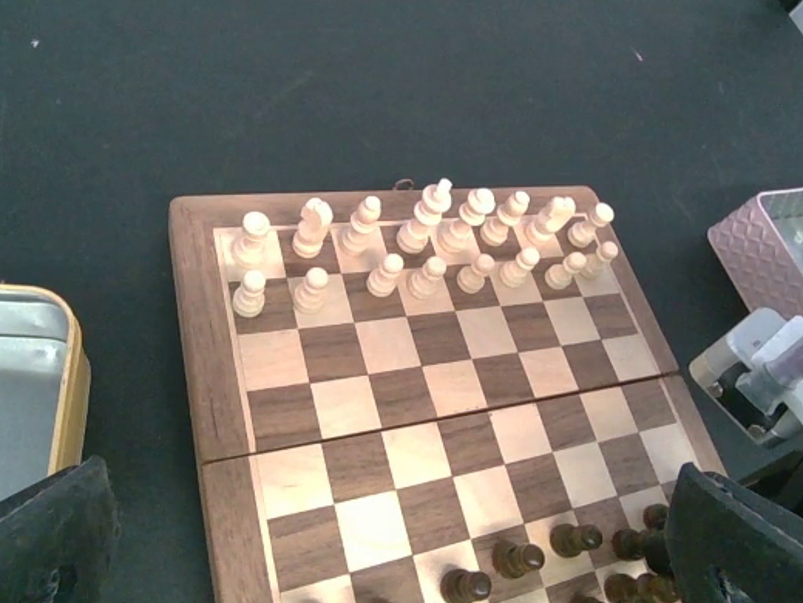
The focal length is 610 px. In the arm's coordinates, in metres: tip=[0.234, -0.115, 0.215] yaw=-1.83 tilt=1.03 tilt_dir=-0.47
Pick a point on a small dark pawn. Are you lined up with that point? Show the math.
Small dark pawn: at (570, 540)
Spot straight below the gripper: (246, 596)
Offset right in the image ≈ 0.149 m
Offset up in the image ≈ 0.029 m
Image right, in the arm's axes = (cos(yaw), sin(yaw)) = (cos(-1.83), sin(-1.83)) = (-0.256, -0.967)
Image up, in the arm's axes = (-sin(yaw), cos(yaw)) = (0.967, -0.256)
Move = offset right × image right + offset up × image up = 0.149 × (-0.256, -0.967) + 0.029 × (0.967, -0.256) = (-0.010, -0.152) m
Goal = tip + move = (0.234, -0.115) + (-0.010, -0.152) = (0.224, -0.267) m
Length of the move = √((-0.010)² + (-0.152)²) = 0.152 m
Lined up (within 0.02 m)? 0.152 ≥ 0.02, so no
